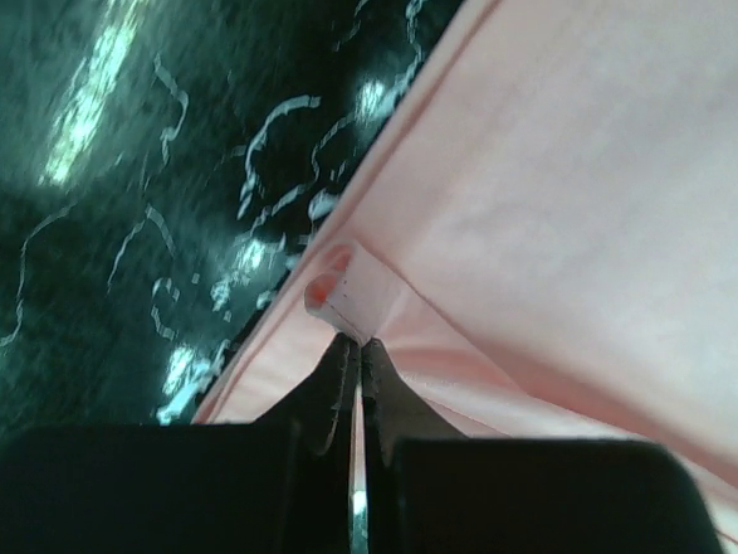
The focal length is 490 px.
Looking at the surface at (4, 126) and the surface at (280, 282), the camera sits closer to the surface at (4, 126).
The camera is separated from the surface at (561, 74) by one hundred thirty-seven millimetres.
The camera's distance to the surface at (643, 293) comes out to one hundred eighty-nine millimetres.
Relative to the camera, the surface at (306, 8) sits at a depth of one hundred eighteen millimetres.
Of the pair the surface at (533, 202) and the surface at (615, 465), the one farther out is the surface at (533, 202).
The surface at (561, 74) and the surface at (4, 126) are one hundred forty-seven millimetres apart.
